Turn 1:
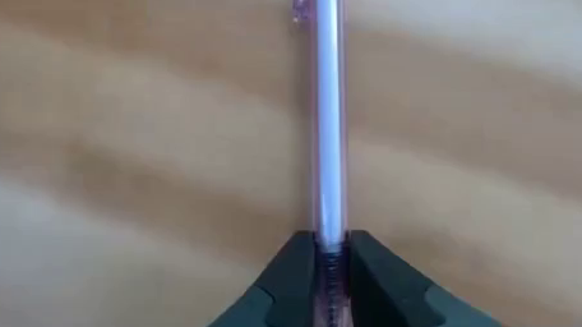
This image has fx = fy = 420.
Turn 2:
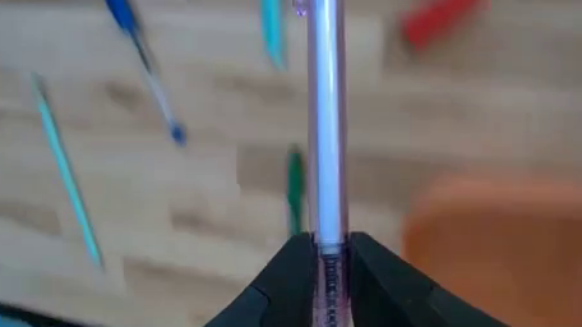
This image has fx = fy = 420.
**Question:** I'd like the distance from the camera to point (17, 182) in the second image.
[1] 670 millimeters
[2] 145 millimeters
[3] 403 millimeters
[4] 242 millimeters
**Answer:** 3

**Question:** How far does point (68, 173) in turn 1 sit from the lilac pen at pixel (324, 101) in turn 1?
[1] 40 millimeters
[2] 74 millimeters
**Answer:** 2

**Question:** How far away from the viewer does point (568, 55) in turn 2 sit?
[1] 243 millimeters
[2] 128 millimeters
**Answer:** 1

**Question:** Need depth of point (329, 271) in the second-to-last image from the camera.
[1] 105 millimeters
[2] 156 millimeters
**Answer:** 1

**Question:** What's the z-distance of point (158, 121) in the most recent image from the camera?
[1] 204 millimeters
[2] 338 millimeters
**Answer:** 2

